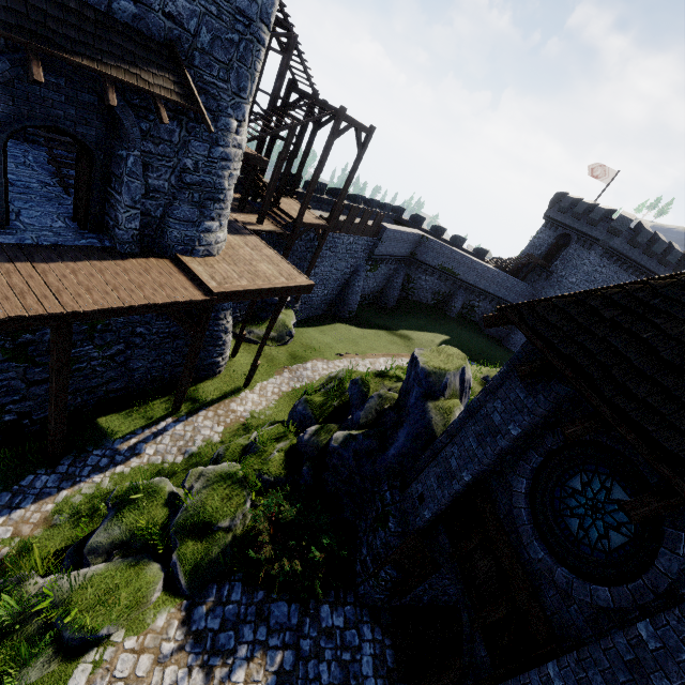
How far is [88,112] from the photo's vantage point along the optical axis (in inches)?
350

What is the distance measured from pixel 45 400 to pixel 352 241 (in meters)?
22.0

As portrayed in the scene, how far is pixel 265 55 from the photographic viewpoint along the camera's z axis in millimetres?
16125

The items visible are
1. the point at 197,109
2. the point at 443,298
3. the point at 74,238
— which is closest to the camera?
the point at 197,109

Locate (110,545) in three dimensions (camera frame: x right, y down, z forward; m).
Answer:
(-5.54, 4.85, 8.20)

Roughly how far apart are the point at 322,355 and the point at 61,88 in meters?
16.3

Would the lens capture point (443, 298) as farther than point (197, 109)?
Yes

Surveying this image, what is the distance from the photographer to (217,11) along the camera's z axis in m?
8.80

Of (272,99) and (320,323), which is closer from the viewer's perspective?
(272,99)

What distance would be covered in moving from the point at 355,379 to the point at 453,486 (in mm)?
5584

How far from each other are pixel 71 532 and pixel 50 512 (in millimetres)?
856

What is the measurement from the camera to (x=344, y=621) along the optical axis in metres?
8.09

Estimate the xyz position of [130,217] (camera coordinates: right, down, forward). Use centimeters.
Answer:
(-636, -373, 1025)

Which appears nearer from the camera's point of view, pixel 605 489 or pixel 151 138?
pixel 605 489

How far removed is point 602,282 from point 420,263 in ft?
66.2

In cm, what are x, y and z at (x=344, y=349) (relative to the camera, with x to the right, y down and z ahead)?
(12, 51, 2497)

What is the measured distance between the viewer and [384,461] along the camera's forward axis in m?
9.54

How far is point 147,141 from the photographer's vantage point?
9.50 m

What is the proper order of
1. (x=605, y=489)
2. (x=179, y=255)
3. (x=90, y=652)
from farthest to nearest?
(x=179, y=255), (x=90, y=652), (x=605, y=489)

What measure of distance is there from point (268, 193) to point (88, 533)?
50.6 feet

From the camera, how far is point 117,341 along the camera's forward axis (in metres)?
12.1

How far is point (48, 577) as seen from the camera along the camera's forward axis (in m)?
7.76

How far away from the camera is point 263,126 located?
15.4m
